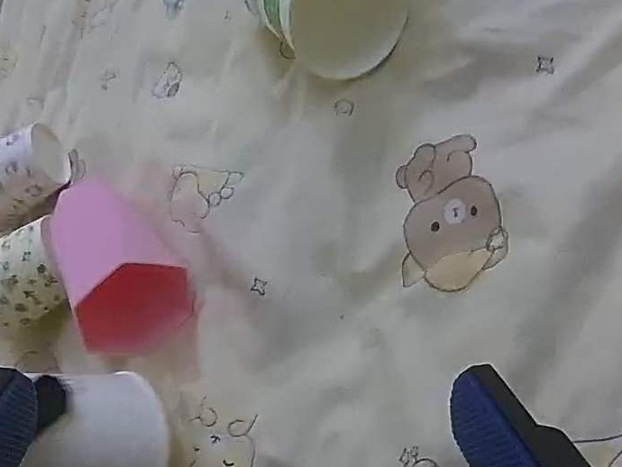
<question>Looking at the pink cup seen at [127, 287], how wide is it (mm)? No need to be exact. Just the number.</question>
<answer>56</answer>
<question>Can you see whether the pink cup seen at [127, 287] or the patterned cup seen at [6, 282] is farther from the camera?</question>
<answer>patterned cup</answer>
